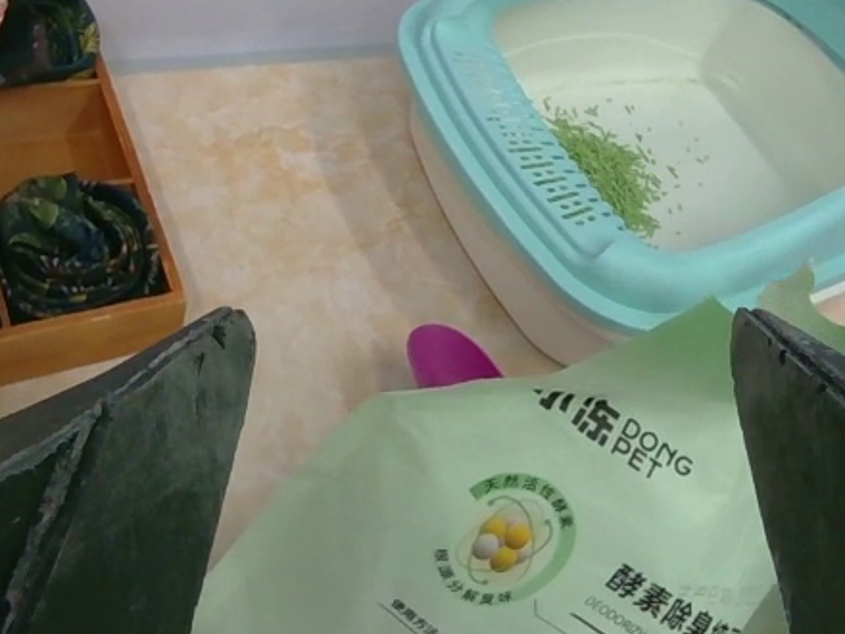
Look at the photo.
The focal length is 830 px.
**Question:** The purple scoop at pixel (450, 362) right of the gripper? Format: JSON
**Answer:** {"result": false}

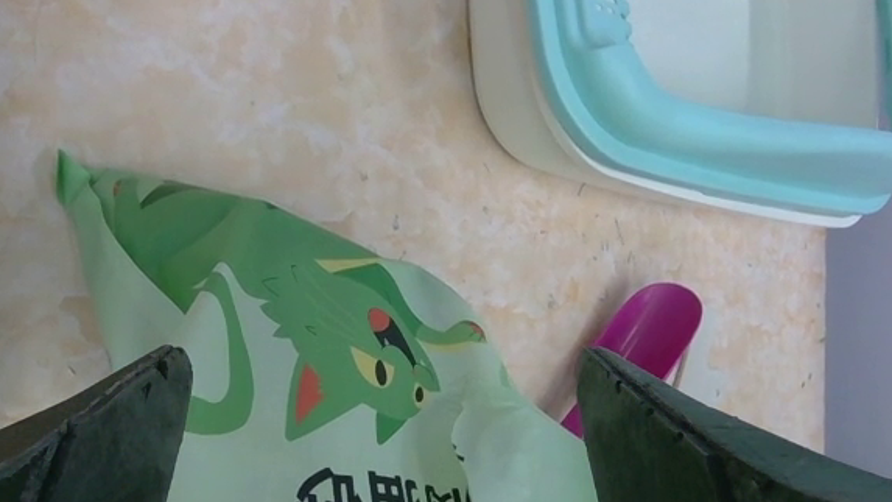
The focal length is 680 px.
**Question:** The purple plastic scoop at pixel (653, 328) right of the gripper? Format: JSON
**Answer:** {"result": true}

